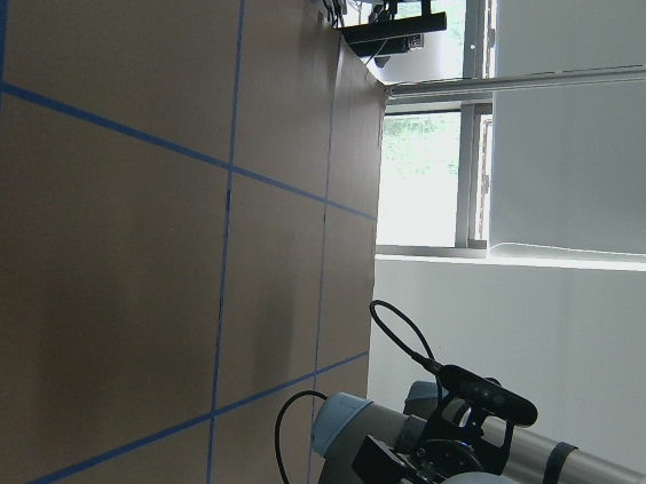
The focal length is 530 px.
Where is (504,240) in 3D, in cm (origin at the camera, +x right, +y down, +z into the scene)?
(86.2, -0.5, 250.3)

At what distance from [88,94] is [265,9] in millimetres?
452

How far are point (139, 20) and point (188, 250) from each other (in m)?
0.306

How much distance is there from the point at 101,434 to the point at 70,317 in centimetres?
15.4

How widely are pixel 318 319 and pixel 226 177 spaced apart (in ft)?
1.588

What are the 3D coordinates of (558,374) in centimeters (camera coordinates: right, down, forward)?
(104.5, 59.0, 231.7)

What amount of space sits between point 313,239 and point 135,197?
0.549 meters

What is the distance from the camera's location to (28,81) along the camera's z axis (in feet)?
1.740

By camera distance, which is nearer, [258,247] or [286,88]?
[258,247]

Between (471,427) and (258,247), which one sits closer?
(471,427)

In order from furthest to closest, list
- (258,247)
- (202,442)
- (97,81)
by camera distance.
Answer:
(258,247) → (202,442) → (97,81)

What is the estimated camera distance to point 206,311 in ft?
2.678

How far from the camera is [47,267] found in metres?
0.558

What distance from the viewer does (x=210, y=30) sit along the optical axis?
0.800 metres

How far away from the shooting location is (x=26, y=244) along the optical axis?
0.536 meters

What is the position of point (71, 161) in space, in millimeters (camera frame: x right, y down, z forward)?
(-270, -86, 581)

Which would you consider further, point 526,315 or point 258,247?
point 526,315

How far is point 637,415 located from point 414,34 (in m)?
1.838

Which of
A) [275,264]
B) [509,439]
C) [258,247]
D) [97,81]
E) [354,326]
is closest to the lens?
[509,439]

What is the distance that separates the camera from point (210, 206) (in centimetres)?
81.6

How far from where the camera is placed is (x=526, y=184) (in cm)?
247.7

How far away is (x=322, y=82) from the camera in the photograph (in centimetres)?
118.6

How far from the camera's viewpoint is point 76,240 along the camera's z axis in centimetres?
59.1
